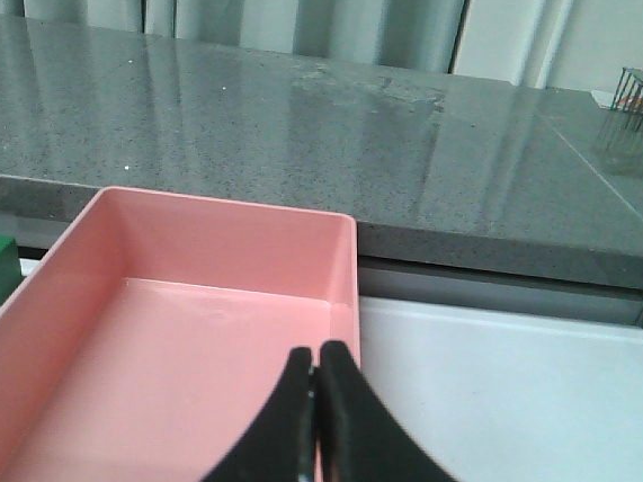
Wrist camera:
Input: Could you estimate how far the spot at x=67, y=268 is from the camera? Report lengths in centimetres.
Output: About 44.9 cm.
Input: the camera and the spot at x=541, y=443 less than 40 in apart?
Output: yep
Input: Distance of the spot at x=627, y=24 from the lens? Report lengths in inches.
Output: It's about 42.9 in away.
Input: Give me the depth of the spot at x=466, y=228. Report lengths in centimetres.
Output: Approximately 57.1 cm.
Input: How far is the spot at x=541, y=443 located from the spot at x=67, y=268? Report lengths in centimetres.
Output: Around 41.4 cm.
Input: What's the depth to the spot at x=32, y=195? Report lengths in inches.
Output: Close to 21.2 in.
